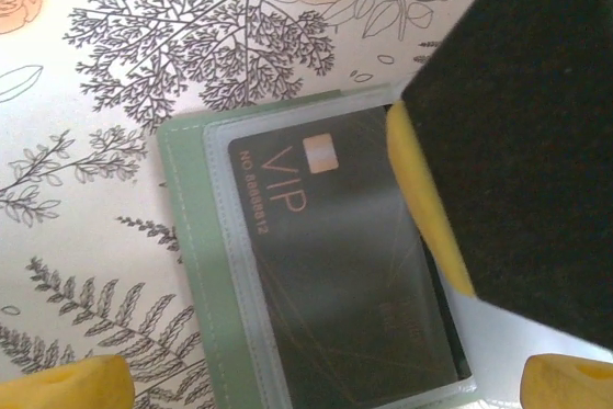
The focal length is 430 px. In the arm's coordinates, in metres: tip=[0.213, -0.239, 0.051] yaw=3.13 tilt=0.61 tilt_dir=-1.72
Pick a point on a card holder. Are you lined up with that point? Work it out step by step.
Card holder: pixel (194, 281)
Spot straight below the gripper: (332, 350)
Gap right in the picture ≈ -0.040 m
Gap up in the picture ≈ 0.020 m
Picture right, in the arm's axes = (cos(yaw), sin(yaw)) = (cos(3.13), sin(3.13)) = (-1.000, 0.012)
Picture up, in the arm's axes = (-sin(yaw), cos(yaw)) = (-0.012, -1.000)
Move = gap right × picture right + gap up × picture up = -0.040 × (-1.000, 0.012) + 0.020 × (-0.012, -1.000) = (0.040, -0.020) m
New position = tip + move = (0.213, -0.239) + (0.040, -0.020) = (0.253, -0.259) m
Distance to move = √(0.040² + (-0.020)²) = 0.045 m
Lined up (within 0.02 m)? 0.045 ≥ 0.02, so no
